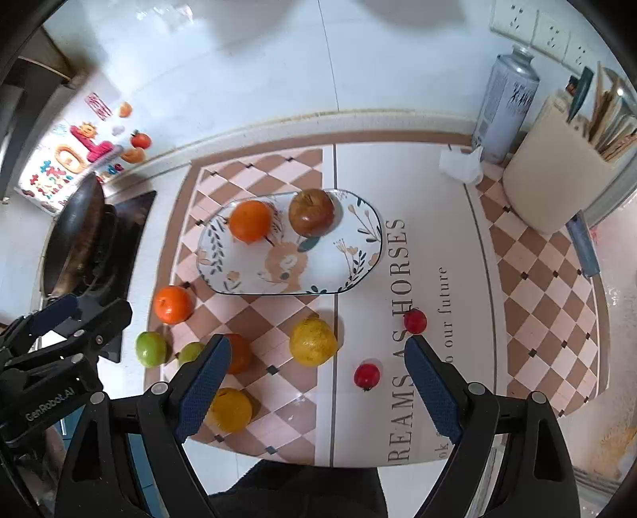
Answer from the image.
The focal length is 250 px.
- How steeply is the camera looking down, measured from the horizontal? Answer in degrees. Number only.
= 66
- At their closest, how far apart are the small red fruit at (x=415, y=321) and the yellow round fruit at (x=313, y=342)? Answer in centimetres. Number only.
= 9
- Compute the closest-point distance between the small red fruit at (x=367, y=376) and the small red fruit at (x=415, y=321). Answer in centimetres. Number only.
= 6
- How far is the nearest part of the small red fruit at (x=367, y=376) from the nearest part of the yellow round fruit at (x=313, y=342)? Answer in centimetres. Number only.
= 3
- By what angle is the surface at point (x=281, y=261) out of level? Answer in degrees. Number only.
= 2
